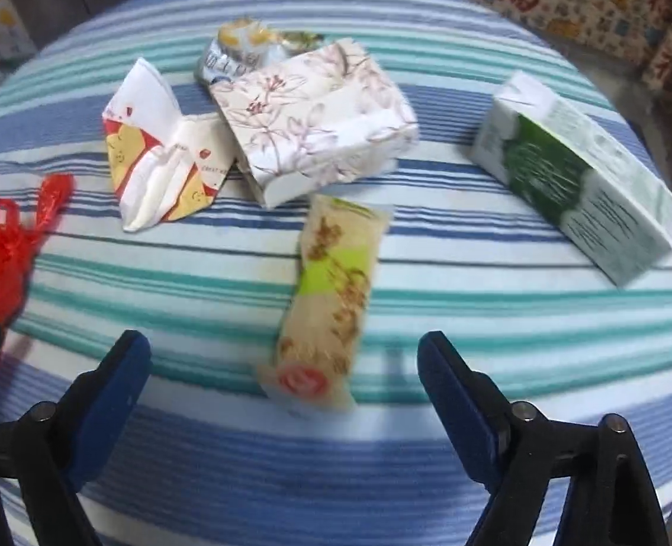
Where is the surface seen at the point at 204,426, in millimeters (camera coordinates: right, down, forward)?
(-49, 61, 127)

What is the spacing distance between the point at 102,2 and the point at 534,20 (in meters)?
1.218

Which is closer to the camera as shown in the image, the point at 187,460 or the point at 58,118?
the point at 187,460

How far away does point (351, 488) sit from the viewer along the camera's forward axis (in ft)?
0.395

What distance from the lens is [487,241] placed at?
0.534ft

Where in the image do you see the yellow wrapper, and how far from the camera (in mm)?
(330, 306), 137 mm

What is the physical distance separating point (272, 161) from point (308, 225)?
0.100 ft

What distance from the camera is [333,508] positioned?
117 millimetres

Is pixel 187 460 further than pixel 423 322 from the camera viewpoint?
No

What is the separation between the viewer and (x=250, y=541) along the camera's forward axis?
11.0cm

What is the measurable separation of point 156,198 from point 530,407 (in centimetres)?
18.0

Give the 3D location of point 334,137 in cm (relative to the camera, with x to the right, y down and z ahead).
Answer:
(0.0, -5.7, 14.8)

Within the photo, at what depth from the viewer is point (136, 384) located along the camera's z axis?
0.304 ft

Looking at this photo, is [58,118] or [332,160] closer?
[332,160]

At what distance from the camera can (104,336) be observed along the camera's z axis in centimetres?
13.9

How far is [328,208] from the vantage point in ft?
0.496

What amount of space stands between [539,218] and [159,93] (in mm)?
217

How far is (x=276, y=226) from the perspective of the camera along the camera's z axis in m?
0.163
